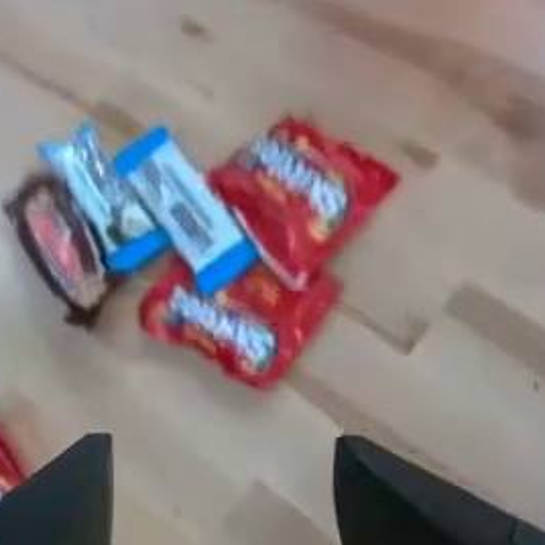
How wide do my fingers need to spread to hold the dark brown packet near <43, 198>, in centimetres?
3
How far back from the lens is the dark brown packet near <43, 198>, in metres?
0.36
